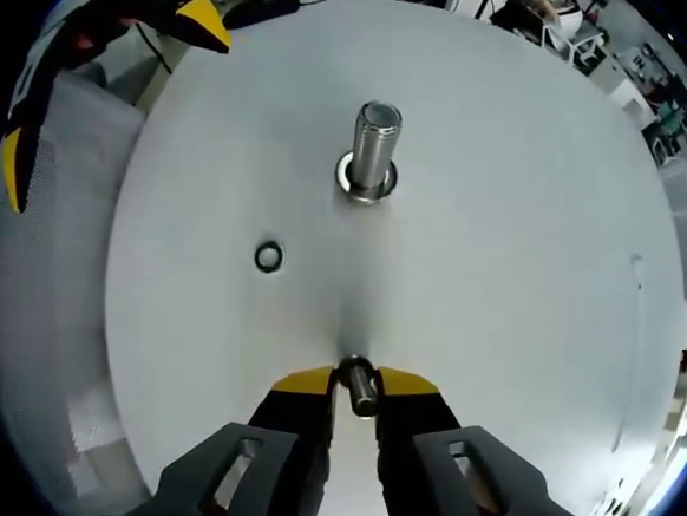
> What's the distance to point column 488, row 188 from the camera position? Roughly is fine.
6 in.
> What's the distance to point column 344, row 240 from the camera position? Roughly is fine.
6 in.
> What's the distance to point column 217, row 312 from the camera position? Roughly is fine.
5 in.
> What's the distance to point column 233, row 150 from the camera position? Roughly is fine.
6 in.
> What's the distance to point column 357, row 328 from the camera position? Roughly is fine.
5 in.
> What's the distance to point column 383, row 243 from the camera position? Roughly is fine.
6 in.
